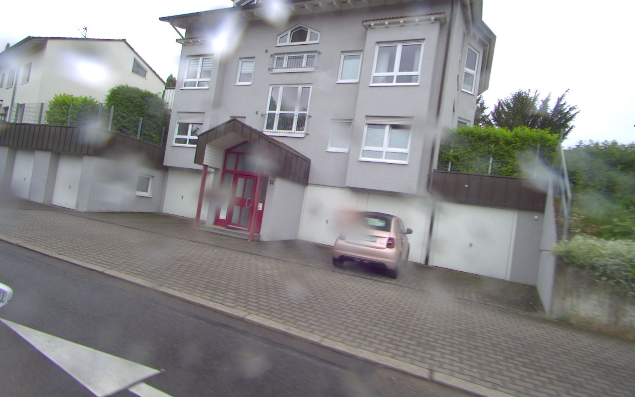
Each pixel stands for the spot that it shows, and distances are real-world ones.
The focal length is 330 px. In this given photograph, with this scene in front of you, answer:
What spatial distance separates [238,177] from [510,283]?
10.0m

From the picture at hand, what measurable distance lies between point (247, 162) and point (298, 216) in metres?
3.18

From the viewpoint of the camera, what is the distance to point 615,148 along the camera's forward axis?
8009 mm

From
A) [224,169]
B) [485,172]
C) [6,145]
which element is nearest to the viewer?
[485,172]

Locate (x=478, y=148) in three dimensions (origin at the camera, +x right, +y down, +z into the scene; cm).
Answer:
(575, -206, 1177)

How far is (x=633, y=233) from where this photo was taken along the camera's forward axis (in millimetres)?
6090

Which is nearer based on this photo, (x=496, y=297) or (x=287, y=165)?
(x=496, y=297)

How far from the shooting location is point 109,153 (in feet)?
45.4

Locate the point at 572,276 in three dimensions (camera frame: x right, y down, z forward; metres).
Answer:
(4.65, 1.22, 5.98)

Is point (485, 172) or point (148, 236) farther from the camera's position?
point (485, 172)

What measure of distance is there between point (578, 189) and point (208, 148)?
11.2 metres

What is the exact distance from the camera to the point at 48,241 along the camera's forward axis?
699 centimetres

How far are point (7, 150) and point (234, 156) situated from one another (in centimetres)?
1267

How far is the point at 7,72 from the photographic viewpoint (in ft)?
82.4

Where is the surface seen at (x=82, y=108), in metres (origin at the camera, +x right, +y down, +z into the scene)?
(-10.87, -4.38, 15.00)

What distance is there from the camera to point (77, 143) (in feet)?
45.4

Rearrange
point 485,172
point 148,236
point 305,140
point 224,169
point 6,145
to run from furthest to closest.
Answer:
point 6,145
point 305,140
point 224,169
point 485,172
point 148,236

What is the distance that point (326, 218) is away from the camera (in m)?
13.4

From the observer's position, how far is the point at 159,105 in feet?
55.2

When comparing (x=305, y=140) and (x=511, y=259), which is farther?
(x=305, y=140)

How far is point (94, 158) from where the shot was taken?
13479mm

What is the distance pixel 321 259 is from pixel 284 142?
24.1 feet

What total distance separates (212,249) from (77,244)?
117 inches
